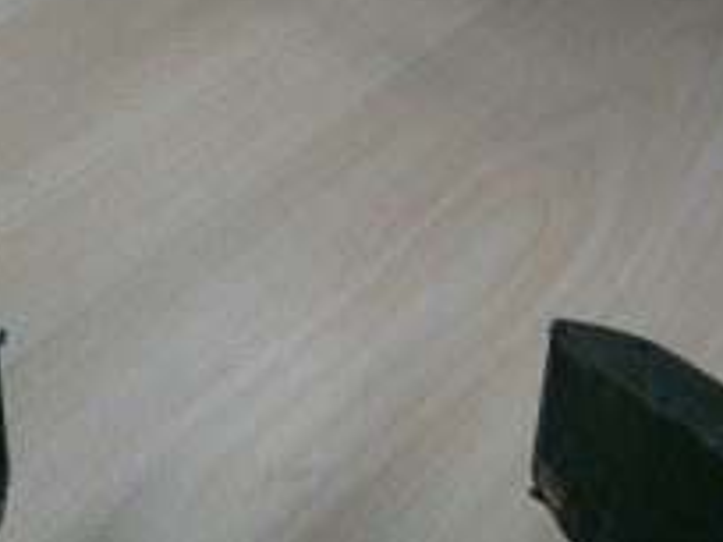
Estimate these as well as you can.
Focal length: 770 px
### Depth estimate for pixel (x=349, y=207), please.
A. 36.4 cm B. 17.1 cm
B. 17.1 cm

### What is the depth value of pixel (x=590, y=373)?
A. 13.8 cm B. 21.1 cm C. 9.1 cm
C. 9.1 cm

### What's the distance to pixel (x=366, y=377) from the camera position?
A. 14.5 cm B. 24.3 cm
A. 14.5 cm

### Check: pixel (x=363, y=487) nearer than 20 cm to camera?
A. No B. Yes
B. Yes

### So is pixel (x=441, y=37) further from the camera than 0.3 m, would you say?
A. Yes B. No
B. No

